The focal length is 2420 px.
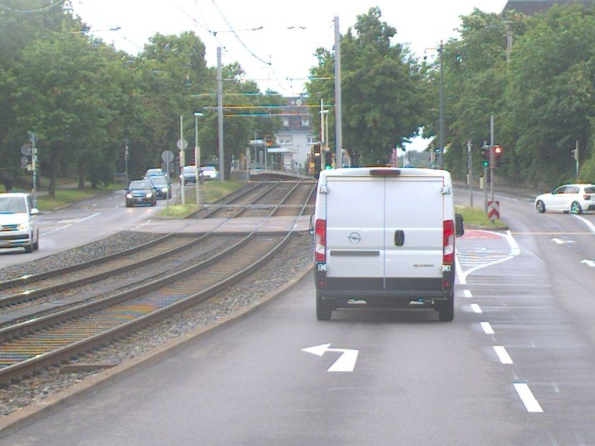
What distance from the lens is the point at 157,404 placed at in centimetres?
1981

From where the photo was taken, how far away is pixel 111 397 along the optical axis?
20597mm

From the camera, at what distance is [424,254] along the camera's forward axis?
33.9 meters

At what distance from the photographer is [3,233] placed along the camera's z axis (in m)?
78.4

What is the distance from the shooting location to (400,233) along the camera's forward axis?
33.8 meters

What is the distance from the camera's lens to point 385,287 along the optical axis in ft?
111
